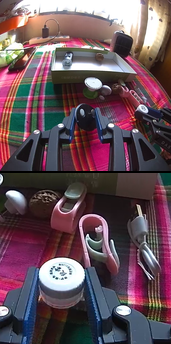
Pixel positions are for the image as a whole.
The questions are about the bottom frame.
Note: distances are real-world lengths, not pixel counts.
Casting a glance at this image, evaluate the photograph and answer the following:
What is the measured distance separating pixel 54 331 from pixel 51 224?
0.275 feet

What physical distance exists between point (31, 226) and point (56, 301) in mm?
83

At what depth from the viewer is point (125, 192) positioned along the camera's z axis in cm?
18.4

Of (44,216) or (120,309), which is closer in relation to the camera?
(120,309)

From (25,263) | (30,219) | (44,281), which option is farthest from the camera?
(30,219)

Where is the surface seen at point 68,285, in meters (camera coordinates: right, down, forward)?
(-0.009, 0.015, 0.110)

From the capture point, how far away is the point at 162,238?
164 mm

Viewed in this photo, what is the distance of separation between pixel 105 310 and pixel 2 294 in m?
0.083

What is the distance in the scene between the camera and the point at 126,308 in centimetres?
8.8

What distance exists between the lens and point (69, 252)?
156 mm

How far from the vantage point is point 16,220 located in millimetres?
175

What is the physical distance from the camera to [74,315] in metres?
0.127

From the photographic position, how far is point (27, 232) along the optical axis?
0.167 m

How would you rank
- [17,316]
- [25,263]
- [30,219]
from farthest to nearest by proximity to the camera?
[30,219] > [25,263] > [17,316]

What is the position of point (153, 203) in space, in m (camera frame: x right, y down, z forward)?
(0.070, -0.052, 0.188)

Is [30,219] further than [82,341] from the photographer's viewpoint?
Yes

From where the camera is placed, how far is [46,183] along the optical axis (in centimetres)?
18.8

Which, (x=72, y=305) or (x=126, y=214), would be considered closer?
(x=72, y=305)

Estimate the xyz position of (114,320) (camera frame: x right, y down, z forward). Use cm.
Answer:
(1.3, 2.7, 8.4)

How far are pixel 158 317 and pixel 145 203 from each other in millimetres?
113

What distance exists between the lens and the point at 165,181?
21.0 cm

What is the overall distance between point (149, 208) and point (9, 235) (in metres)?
0.134

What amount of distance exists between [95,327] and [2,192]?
18.1 cm
